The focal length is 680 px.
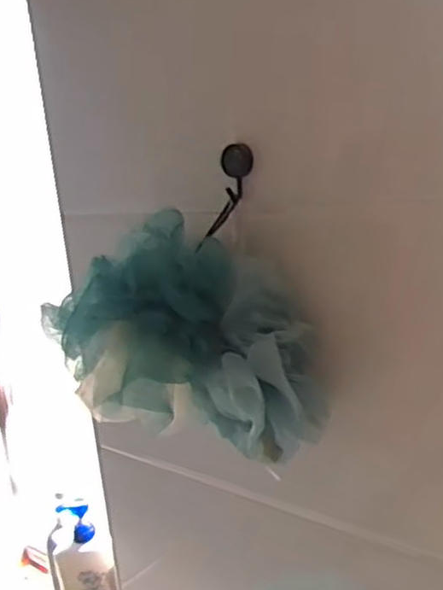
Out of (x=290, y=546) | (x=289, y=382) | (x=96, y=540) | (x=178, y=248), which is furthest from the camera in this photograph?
(x=290, y=546)

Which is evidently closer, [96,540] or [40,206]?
[96,540]

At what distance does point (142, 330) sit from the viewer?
1.895 feet

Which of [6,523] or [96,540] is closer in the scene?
[96,540]

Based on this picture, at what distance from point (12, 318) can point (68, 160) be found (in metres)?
0.533

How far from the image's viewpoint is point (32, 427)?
1.366 metres

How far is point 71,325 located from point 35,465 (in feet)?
3.082

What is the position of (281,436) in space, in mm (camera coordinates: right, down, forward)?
(50, 119, 570)

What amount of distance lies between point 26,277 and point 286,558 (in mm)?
1164

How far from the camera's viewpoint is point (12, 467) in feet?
4.504

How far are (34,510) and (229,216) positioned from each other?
1045mm

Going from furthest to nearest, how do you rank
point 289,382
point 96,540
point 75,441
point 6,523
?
point 75,441 → point 6,523 → point 96,540 → point 289,382

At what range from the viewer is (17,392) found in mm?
1311

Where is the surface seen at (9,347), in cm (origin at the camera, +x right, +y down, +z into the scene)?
(-40.7, 10.2, 129.6)

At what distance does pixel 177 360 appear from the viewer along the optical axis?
59.4cm

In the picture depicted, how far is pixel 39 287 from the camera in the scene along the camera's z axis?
135.9 cm

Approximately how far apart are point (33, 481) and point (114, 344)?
95.6 cm

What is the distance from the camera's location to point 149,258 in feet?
1.895

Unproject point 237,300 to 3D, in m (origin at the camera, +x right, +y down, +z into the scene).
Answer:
(0.013, 0.005, 0.568)

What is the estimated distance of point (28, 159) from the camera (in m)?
1.371

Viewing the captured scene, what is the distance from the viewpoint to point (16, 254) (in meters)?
1.354

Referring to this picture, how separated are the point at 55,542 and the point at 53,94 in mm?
679

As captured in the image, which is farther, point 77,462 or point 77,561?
point 77,462
